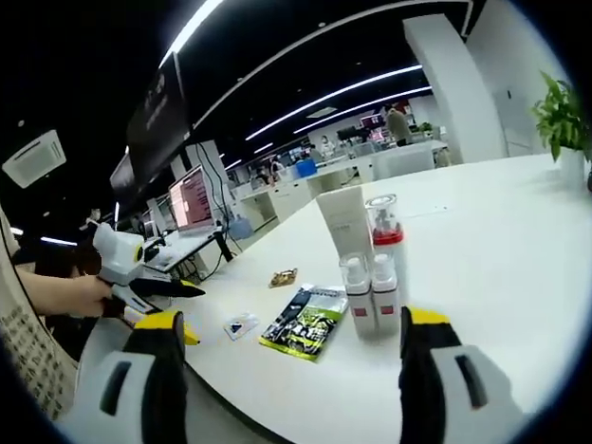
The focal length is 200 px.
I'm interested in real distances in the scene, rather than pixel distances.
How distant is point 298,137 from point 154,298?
212.92 inches

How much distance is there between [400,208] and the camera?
590mm

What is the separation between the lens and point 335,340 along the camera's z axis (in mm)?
242

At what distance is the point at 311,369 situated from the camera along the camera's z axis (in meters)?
0.206

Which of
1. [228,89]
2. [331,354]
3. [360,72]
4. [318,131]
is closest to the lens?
[331,354]

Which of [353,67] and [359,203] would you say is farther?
[353,67]

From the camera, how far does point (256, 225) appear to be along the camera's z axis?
4025 mm

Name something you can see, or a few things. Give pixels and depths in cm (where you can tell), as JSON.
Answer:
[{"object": "red band", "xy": [389, 238]}, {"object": "white tube", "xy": [345, 224], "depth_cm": 24.0}]

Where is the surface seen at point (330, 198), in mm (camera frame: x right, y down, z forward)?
(42, -28, 238)

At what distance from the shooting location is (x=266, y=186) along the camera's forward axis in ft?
12.037

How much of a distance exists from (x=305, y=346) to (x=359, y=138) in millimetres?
5135

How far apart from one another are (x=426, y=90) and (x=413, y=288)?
6381 mm

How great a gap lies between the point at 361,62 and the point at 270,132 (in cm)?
302.1

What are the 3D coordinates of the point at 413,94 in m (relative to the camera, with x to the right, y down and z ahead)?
(3.399, -3.673, 4.121)

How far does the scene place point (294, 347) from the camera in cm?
25.0

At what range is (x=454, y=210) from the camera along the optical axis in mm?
423

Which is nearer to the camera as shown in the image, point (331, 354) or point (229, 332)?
point (331, 354)

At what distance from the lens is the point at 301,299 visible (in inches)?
14.00
